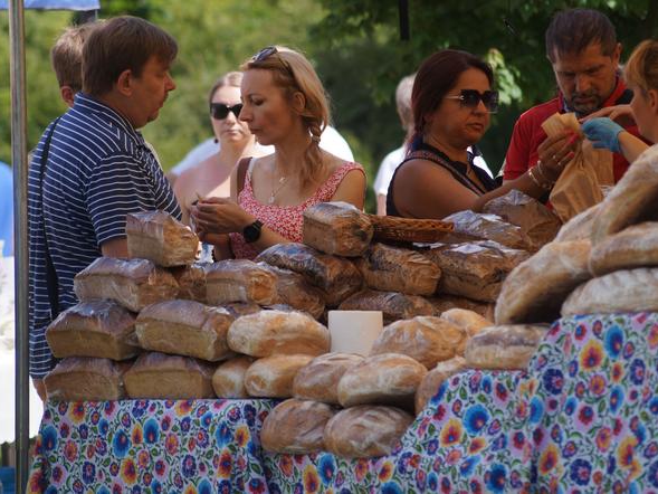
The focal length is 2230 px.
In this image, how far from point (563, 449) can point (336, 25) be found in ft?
40.6

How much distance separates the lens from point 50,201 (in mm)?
6730

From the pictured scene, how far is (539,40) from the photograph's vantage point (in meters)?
14.2

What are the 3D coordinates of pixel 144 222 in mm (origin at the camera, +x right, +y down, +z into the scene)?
(-509, -66, 6152)

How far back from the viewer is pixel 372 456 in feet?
16.1

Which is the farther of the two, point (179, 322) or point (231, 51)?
point (231, 51)

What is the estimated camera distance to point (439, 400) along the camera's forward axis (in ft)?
15.4

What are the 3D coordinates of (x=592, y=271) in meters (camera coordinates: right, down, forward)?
(0.51, 0.05, 4.34)

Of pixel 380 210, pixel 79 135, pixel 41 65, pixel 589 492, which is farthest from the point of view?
pixel 41 65

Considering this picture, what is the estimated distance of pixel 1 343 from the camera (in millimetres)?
10279

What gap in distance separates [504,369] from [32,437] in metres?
6.96

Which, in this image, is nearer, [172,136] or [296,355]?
[296,355]

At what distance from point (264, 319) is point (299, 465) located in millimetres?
578

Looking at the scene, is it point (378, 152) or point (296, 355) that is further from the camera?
point (378, 152)

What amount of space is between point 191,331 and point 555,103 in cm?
300

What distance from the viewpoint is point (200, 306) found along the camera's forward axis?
5.92 metres

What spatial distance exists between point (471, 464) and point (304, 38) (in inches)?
1611

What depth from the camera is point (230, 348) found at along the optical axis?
5833 millimetres

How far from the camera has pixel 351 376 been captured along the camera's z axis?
5.04 meters

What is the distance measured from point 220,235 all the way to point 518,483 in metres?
3.14

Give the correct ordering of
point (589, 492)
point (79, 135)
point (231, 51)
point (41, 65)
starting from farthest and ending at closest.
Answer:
point (231, 51), point (41, 65), point (79, 135), point (589, 492)

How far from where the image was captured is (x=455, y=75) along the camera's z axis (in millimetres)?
7516

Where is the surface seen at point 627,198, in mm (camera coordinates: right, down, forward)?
(579, -94, 4329)
